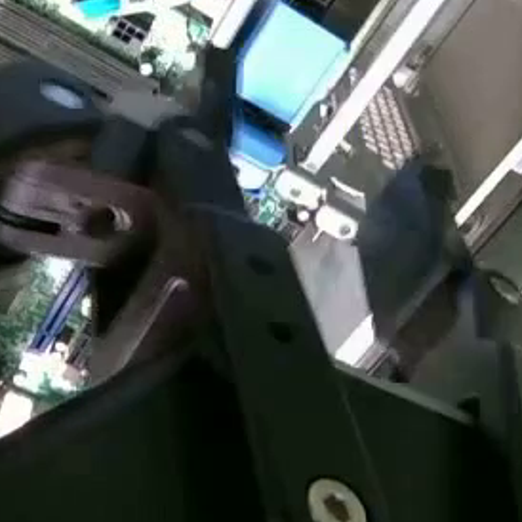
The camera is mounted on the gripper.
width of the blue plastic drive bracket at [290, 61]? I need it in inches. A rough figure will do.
1 inch.

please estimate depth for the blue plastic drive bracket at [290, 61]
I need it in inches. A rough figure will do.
7 inches.

